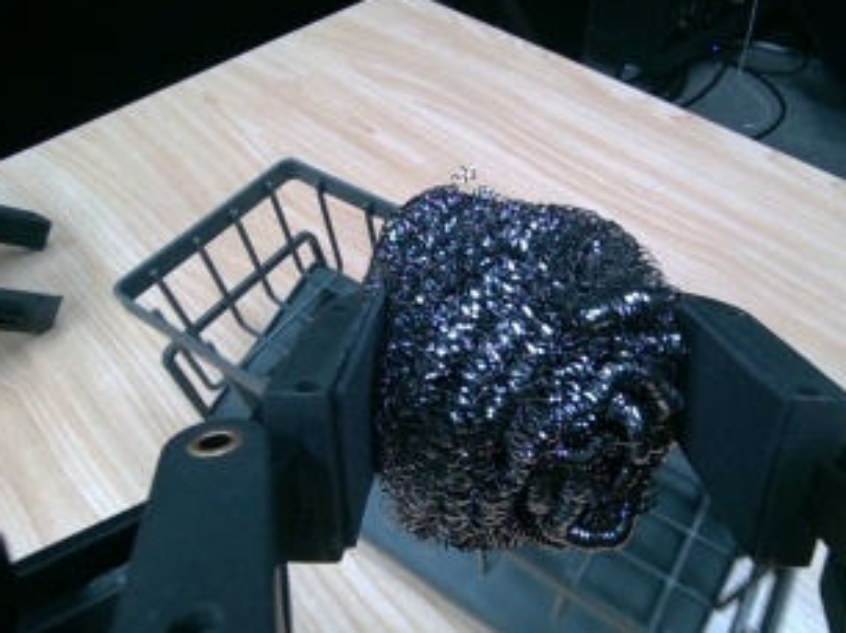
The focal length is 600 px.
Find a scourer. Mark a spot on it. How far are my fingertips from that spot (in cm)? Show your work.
Where the fingertips would meet: at (527, 352), depth ≈ 11.2 cm
Scourer: at (532, 396), depth ≈ 8.6 cm
Forward = object depth - fingertip depth = 8.6 - 11.2 = -2.6 cm
Right of the fingertips ≈ -0.1 cm
Down from the fingertips ≈ 0.5 cm
Straight-line distance = √(forward² + right² + down²) = √((-2.6)² + (-0.1)² + 0.5²) = 2.6 cm
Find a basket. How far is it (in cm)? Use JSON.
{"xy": [194, 288], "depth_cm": 35.3}
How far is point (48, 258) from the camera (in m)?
0.374
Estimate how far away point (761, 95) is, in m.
1.639
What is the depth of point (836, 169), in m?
1.440
